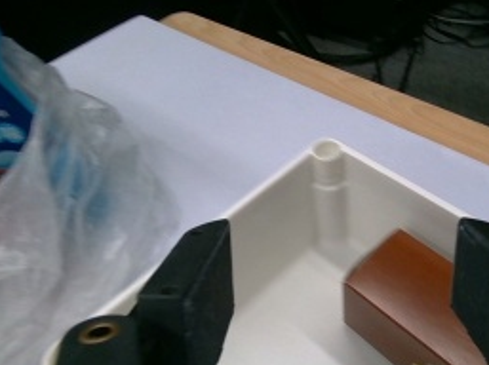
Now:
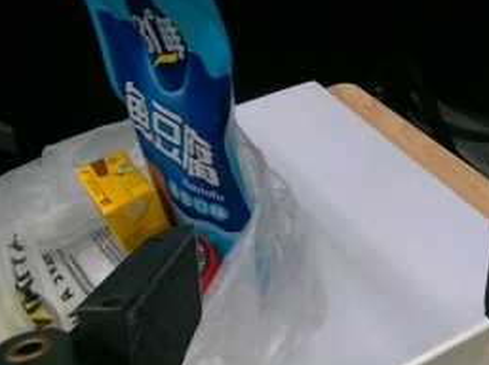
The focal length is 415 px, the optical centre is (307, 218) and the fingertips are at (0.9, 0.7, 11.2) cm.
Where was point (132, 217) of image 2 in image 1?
out of view
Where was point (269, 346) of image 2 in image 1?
[104, 252]
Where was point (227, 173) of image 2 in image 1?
out of view
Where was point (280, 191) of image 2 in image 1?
[97, 109]
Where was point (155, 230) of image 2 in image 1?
out of view
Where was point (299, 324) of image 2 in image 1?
[147, 232]
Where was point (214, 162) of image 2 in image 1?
out of view
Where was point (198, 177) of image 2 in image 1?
out of view
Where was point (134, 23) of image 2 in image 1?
out of view
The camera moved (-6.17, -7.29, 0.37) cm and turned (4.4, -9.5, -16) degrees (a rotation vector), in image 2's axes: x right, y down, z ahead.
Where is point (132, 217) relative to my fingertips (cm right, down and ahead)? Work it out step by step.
Same point in image 1: out of view, so can't triangulate
Depth by eye ~ 30.2 cm
Right of the camera = (x - centre x) * depth / focal length = (132 - 307) * 30.2 / 415 = -12.7 cm
Down from the camera = (y - centre y) * depth / focal length = (217 - 218) * 30.2 / 415 = -0.1 cm
From the fingertips = (right, down, depth) - fingertips = (-12.7, -0.1, 30.2) - (0.9, 0.7, 11.2) = (-13.6, -0.8, 19.0) cm
Between the fingers? no
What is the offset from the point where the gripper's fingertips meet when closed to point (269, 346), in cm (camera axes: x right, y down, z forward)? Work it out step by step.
Same point in image 1: (104, 252)
Lens distortion: small
Corrected for the turn = (104, 252) rotated by (-4.4, 9.5, 16) degrees = (177, 236)
Parallax in y = 236 - 346 = -110 px
Pixels from centre = 236 - 218 = 18 px
Depth = (focal length * move down - pixels from centre * move ahead) / parallax = (415 * (-7.29) - 18 * 0.37) / (-110) = (-3025.35 - 6.66) / (-110) = -3032.01 / (-110) = 27.6 cm
Right of the camera = (x - centre x) * depth / focal length = (269 - 307) * 27.6 / 415 = -2.5 cm
Down from the camera = (y - centre y) * depth / focal length = (346 - 218) * 27.6 / 415 = 8.5 cm
From the fingertips = (right, down, depth) - fingertips = (-2.5, 8.5, 27.6) - (0.9, 0.7, 11.2) = (-3.4, 7.8, 16.4) cm
Between the fingers? no
